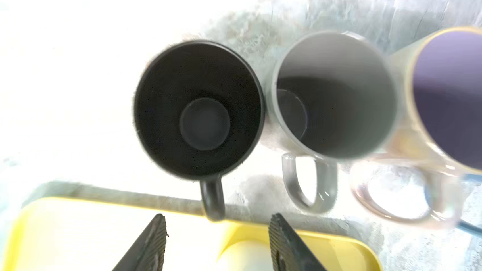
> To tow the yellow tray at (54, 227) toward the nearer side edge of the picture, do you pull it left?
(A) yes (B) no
(A)
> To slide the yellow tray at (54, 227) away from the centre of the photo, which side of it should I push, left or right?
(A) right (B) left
(A)
